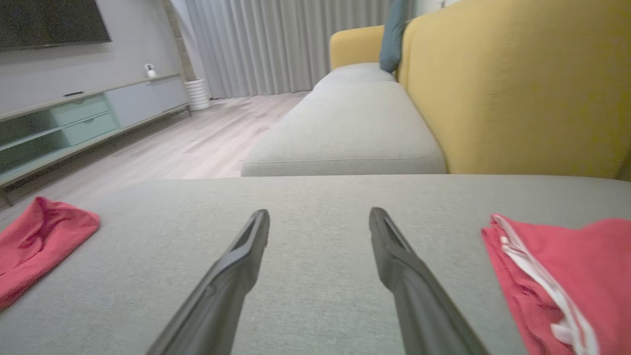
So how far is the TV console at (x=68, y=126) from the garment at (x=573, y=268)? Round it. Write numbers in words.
nine feet

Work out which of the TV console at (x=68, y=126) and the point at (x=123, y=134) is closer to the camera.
the TV console at (x=68, y=126)

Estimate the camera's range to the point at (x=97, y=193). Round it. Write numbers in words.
five feet

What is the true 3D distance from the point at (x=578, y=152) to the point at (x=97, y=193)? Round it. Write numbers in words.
seven feet

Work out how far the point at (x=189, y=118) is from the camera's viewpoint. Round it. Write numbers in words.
ten feet

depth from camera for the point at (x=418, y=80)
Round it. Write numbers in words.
four feet

